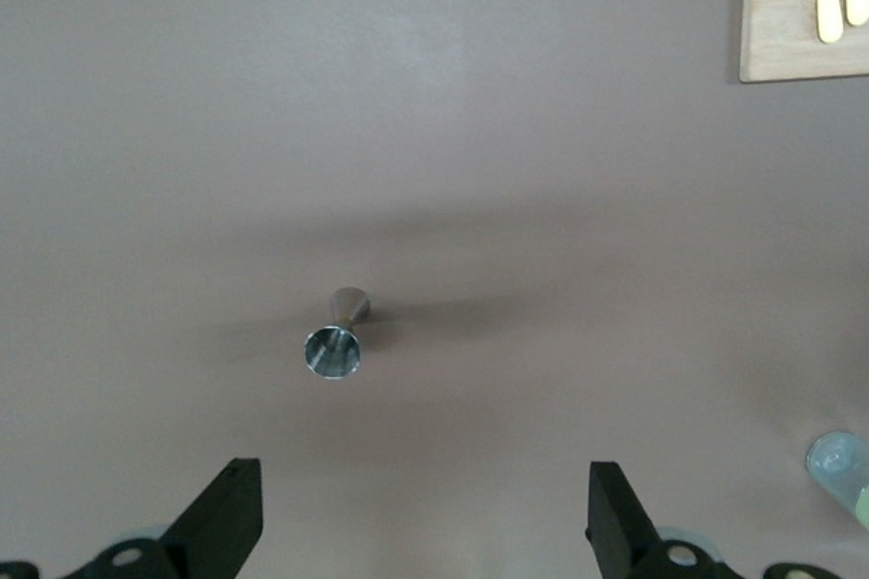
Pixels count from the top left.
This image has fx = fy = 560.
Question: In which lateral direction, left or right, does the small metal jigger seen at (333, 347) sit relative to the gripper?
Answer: left

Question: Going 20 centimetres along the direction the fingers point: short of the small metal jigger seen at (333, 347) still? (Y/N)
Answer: Y

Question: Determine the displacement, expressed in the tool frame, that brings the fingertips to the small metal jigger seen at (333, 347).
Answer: left 9.8 centimetres, then down 3.6 centimetres, then forward 29.4 centimetres

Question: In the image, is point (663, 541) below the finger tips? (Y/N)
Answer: Y

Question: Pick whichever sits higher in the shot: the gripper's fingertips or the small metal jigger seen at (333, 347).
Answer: the small metal jigger seen at (333, 347)

